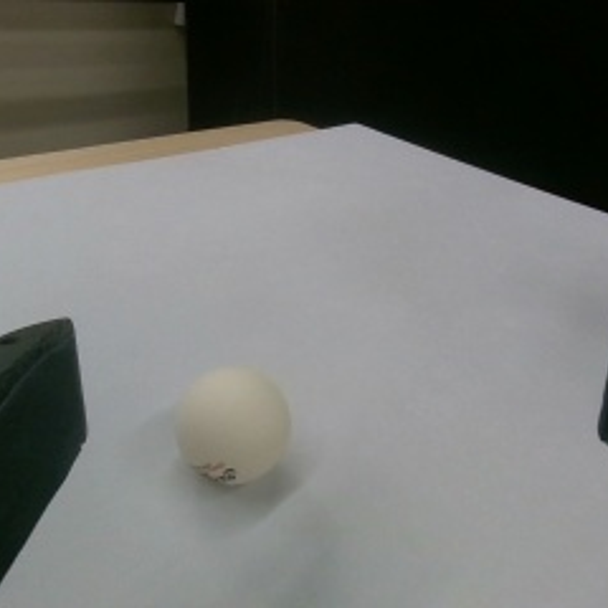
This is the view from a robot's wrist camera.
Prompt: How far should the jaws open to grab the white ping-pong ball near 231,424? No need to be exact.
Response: Approximately 4 cm

